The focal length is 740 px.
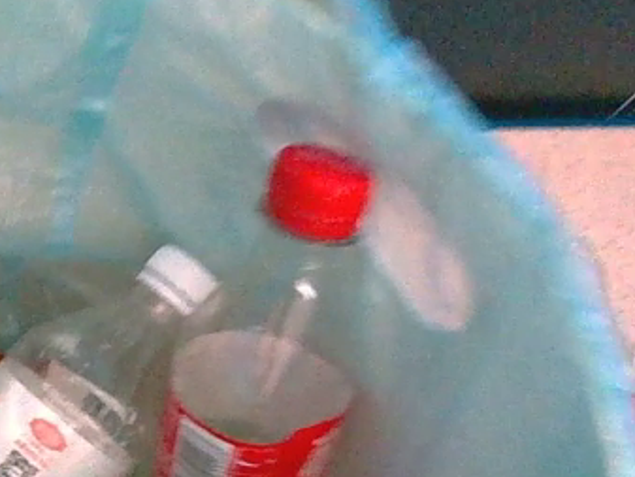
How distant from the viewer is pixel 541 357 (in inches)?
7.02

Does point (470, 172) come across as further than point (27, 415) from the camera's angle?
No

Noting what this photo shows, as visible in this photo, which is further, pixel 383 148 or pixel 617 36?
pixel 617 36

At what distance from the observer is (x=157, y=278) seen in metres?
0.273

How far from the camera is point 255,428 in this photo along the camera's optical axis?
23.0cm

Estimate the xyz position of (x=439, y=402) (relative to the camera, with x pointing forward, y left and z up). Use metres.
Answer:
(0.201, -0.033, -0.045)

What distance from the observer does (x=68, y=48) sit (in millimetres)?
198

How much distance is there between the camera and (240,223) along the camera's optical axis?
0.242 meters

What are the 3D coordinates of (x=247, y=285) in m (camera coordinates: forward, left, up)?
(0.252, 0.024, -0.016)

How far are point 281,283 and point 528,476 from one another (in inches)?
3.93

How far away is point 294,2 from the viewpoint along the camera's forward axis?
7.48 inches

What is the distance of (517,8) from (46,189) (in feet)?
1.265

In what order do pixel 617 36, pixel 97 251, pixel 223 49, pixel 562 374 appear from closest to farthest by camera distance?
pixel 562 374 → pixel 223 49 → pixel 97 251 → pixel 617 36

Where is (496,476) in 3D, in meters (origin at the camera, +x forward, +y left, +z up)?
(0.181, -0.044, -0.059)

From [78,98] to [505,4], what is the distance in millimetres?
379

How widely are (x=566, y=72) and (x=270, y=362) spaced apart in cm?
46.0

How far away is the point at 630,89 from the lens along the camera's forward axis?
0.668 metres

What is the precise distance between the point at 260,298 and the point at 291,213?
0.152ft

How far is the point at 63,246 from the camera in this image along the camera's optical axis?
0.888ft

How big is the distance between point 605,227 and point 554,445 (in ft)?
1.621

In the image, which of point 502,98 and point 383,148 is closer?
point 383,148

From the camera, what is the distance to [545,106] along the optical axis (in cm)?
65.6

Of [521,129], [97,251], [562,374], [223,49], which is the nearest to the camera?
[562,374]
